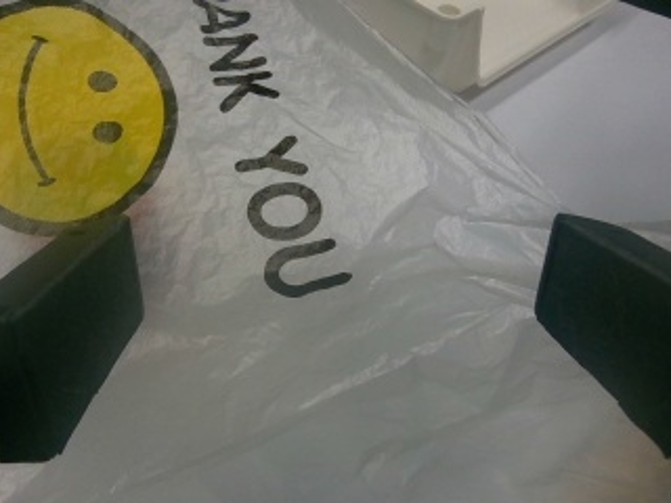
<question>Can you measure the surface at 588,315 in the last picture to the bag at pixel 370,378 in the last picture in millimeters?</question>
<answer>157mm</answer>
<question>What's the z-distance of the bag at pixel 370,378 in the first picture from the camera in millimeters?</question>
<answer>231mm</answer>
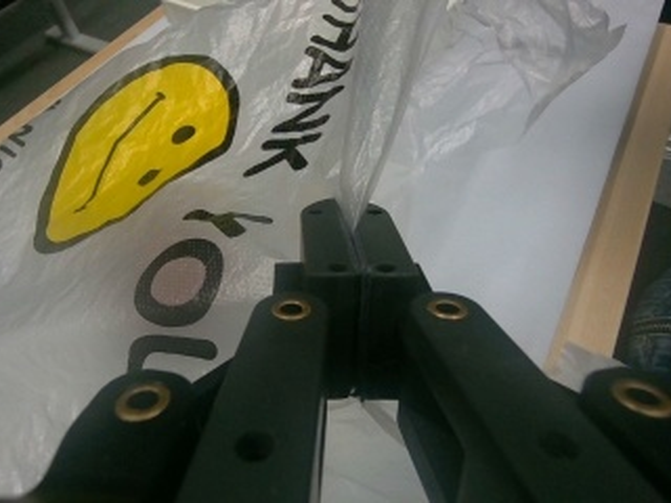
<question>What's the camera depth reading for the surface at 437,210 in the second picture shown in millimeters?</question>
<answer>352mm</answer>
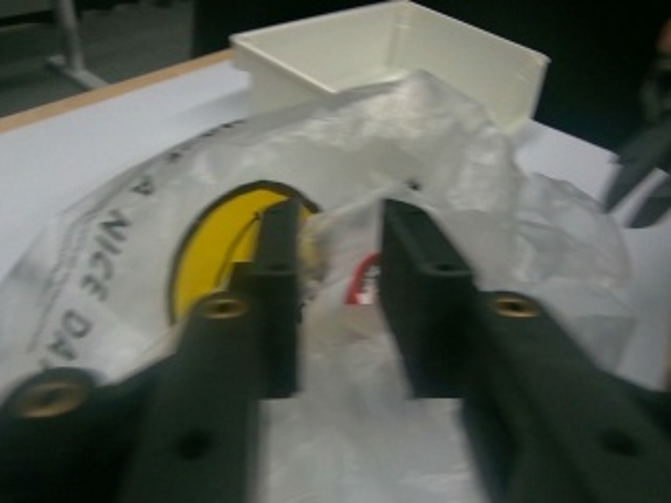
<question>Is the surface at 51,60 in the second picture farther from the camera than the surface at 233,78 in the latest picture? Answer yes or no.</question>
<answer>yes</answer>
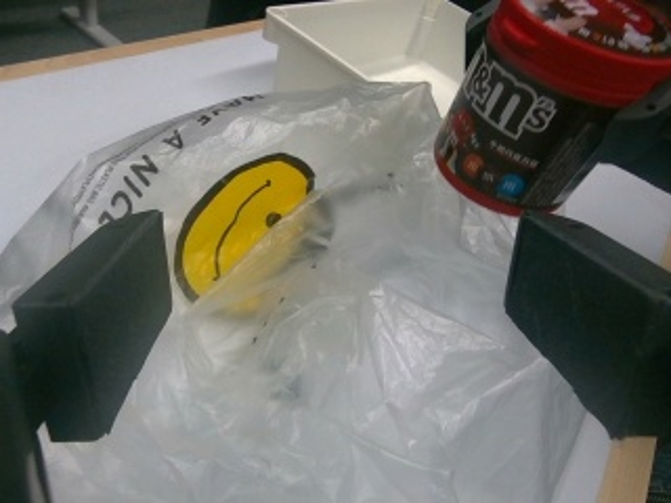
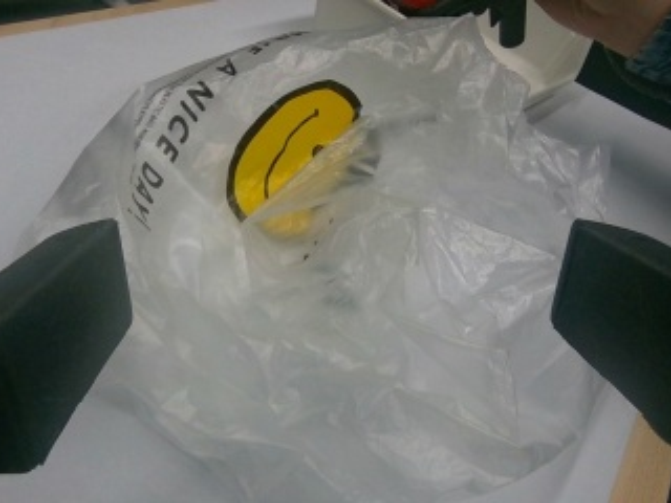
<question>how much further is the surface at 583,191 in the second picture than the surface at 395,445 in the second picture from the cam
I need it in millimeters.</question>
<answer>99mm</answer>
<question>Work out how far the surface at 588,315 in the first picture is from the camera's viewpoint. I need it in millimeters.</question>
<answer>85mm</answer>
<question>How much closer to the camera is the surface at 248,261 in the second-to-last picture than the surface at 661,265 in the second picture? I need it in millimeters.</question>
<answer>114mm</answer>
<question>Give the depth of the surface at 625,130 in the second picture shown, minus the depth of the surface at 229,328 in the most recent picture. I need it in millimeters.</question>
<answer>210mm</answer>
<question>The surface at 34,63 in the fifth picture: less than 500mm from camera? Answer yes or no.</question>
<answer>yes</answer>
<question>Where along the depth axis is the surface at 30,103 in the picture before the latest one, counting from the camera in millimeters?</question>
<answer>344mm</answer>
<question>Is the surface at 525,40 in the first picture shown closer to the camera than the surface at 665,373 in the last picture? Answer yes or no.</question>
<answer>no</answer>
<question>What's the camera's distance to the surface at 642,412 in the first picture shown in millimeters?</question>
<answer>76mm</answer>
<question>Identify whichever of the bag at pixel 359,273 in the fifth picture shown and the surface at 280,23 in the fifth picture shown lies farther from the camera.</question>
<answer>the surface at 280,23 in the fifth picture shown</answer>
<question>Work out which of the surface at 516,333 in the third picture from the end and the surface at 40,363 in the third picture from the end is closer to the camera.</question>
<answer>the surface at 516,333 in the third picture from the end</answer>
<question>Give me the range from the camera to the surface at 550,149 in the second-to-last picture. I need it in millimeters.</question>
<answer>174mm</answer>
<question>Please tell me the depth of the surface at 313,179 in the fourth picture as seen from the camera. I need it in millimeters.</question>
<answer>281mm</answer>
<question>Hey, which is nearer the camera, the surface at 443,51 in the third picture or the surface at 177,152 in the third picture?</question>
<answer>the surface at 177,152 in the third picture</answer>
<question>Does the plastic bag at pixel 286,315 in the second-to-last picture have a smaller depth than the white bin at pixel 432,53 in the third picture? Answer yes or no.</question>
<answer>yes</answer>
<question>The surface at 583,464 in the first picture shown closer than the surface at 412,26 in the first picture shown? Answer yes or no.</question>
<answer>yes</answer>
